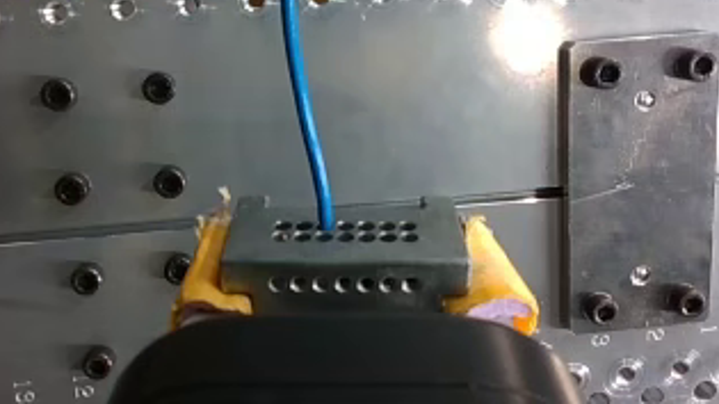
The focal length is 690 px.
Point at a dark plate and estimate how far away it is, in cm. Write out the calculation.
Position in the image: (640, 183)
Edges: (640, 35), (640, 327)
Size in pixels = 327 − 35 = 292 px
Actual size ≈ 10.0 cm
Depth = focal length × actual size / size in pixels = 690 × 10.0 / 292 = 23.6 cm
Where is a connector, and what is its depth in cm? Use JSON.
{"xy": [343, 252], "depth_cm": 11.1}
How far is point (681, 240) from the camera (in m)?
0.233
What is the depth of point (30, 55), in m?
0.211
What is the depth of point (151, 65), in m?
0.215
